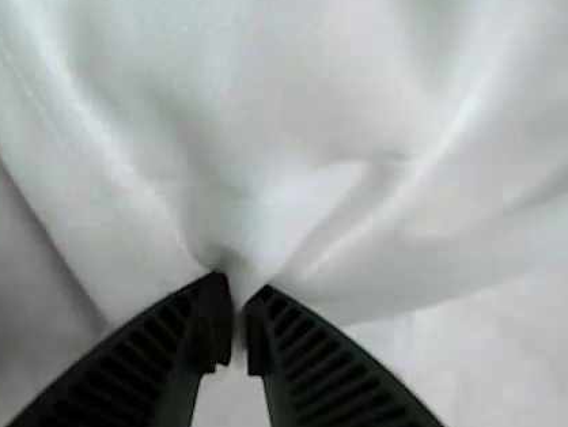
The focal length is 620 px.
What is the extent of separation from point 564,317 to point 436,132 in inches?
1.75

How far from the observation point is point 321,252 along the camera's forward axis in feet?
0.447

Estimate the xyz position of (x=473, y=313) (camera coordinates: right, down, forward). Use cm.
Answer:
(3.6, 1.9, 12.1)

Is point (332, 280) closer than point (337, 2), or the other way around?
point (337, 2)

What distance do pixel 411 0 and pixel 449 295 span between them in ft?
0.192

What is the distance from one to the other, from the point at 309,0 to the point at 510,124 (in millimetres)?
55

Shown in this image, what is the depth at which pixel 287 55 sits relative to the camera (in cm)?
10.4

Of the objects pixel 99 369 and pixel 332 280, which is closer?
pixel 99 369

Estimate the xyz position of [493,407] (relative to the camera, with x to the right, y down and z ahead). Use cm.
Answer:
(4.3, 3.9, 13.0)

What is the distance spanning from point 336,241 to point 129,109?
52mm

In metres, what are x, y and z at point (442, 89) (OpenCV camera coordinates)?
(0.033, -0.026, 0.130)

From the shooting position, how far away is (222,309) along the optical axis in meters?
0.130

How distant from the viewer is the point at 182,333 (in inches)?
4.57

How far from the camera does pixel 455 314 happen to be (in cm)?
12.2

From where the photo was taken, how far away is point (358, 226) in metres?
0.135

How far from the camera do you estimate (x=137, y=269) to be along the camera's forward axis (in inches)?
5.18

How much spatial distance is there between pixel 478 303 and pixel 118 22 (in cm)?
8.4

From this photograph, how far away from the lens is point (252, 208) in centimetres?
13.0

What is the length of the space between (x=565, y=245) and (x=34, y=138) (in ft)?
0.321

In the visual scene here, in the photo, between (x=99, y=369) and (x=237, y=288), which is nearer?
(x=99, y=369)

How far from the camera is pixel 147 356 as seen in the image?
108 mm
